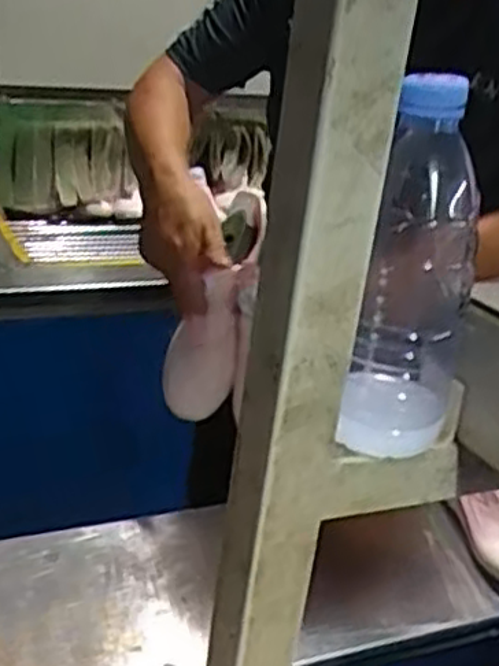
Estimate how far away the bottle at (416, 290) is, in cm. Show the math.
Endpoints: (458, 75), (384, 458)
Real size ~ 20.9 cm
Size in pixels = sqrt((458 - 384)**2 + (458 - 75)**2) = 390 px
Focal length ~ 860 px
Depth = focal length * real size / size in pixels = 860 * 20.9 / 390 = 46.1 cm
